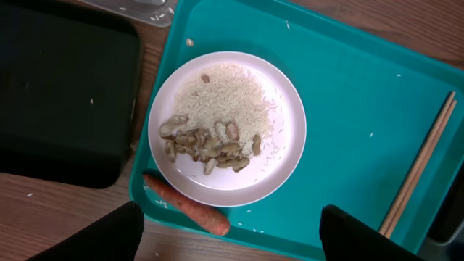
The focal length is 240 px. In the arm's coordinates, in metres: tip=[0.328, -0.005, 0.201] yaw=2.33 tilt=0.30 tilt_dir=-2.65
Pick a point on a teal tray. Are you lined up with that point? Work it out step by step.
Teal tray: pixel (374, 88)
Going straight down, the gripper lands at: (218, 133)
Gap right in the picture: about 0.202 m
Gap up in the picture: about 0.057 m
Picture right, in the arm's axes = (cos(yaw), sin(yaw)) = (cos(2.33), sin(2.33)) = (-0.688, 0.725)
Picture up, in the arm's axes = (-sin(yaw), cos(yaw)) = (-0.725, -0.688)
Move = gap right * picture right + gap up * picture up = 0.202 * (-0.688, 0.725) + 0.057 * (-0.725, -0.688) = (-0.180, 0.107) m
Target = tip + move = (0.328, -0.005) + (-0.180, 0.107) = (0.148, 0.102) m
Length of the move = sqrt((-0.180)^2 + 0.107^2) = 0.209 m
Lined up (within 0.02 m)? 0.209 >= 0.02, so no
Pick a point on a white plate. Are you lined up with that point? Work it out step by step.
White plate: pixel (228, 188)
Going straight down, the gripper lands at: (218, 133)
Gap right in the picture: about 0.014 m
Gap up in the picture: about -0.077 m
Picture right, in the arm's axes = (cos(yaw), sin(yaw)) = (cos(2.33), sin(2.33)) = (-0.688, 0.725)
Picture up, in the arm's axes = (-sin(yaw), cos(yaw)) = (-0.725, -0.688)
Move = gap right * picture right + gap up * picture up = 0.014 * (-0.688, 0.725) + (-0.077) * (-0.725, -0.688) = (0.046, 0.063) m
Target = tip + move = (0.328, -0.005) + (0.046, 0.063) = (0.374, 0.058) m
Length of the move = sqrt(0.046^2 + 0.063^2) = 0.078 m
Lined up (within 0.02 m)? 0.078 >= 0.02, so no
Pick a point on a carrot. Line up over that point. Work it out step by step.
Carrot: pixel (204, 214)
Going straight down, the gripper lands at: (218, 133)
Gap right in the picture: about -0.017 m
Gap up in the picture: about -0.102 m
Picture right, in the arm's axes = (cos(yaw), sin(yaw)) = (cos(2.33), sin(2.33)) = (-0.688, 0.725)
Picture up, in the arm's axes = (-sin(yaw), cos(yaw)) = (-0.725, -0.688)
Move = gap right * picture right + gap up * picture up = -0.017 * (-0.688, 0.725) + (-0.102) * (-0.725, -0.688) = (0.086, 0.058) m
Target = tip + move = (0.328, -0.005) + (0.086, 0.058) = (0.414, 0.053) m
Length of the move = sqrt(0.086^2 + 0.058^2) = 0.104 m
Lined up before moving (within 0.02 m)? 0.104 >= 0.02, so no
